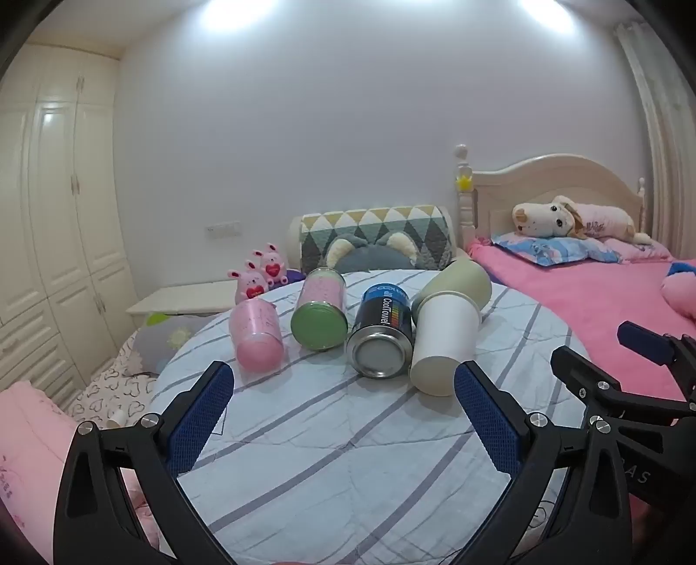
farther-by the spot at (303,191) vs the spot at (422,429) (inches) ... 43
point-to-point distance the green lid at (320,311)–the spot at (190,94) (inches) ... 64
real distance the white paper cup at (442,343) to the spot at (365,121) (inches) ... 49
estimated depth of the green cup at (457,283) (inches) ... 12
